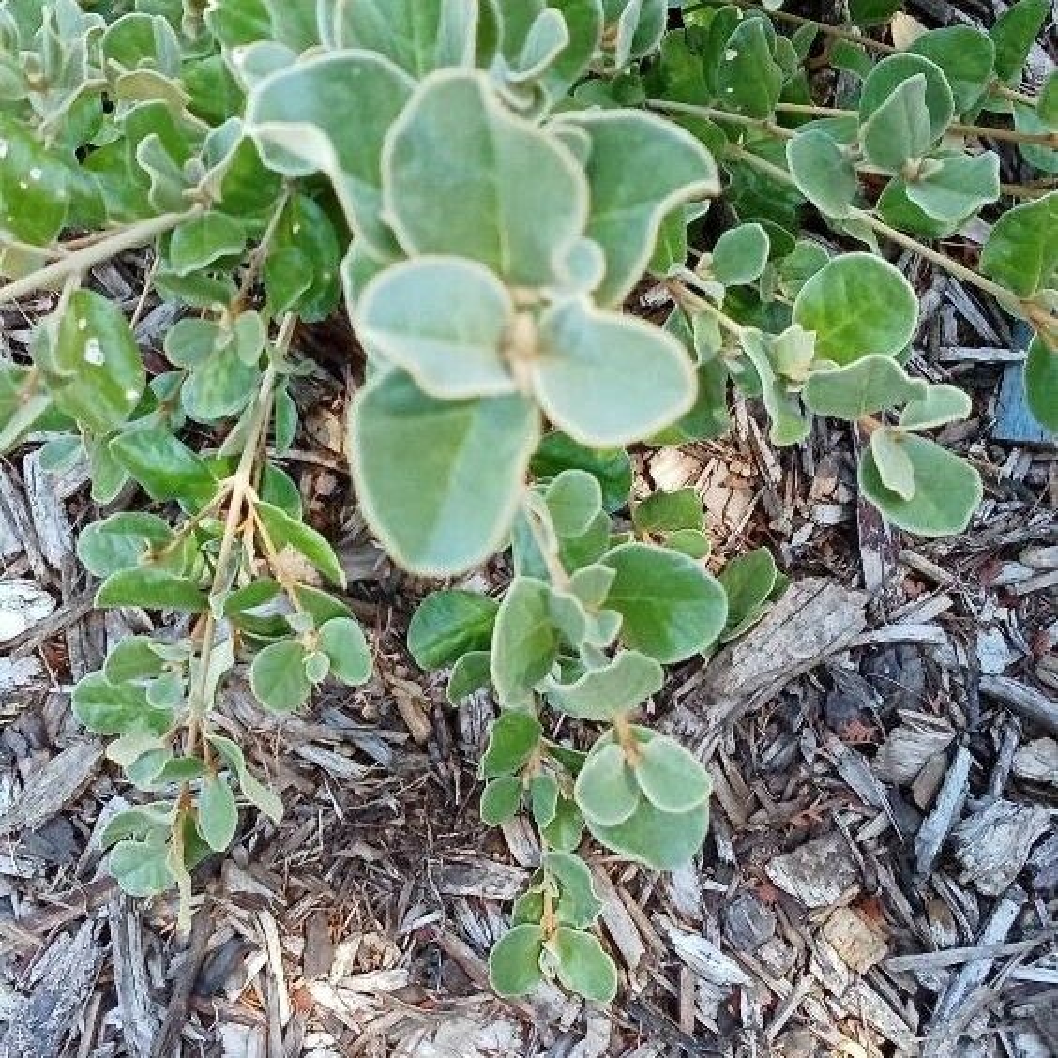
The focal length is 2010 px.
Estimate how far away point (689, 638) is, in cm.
45.4
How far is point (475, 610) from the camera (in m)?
0.53
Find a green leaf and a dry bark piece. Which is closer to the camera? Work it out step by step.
Green leaf: at (481, 181), depth: about 35.2 cm
Dry bark piece: at (998, 843), depth: about 62.3 cm
Comparison: 35.2 < 62.3
Closer: green leaf
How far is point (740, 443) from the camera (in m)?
0.63
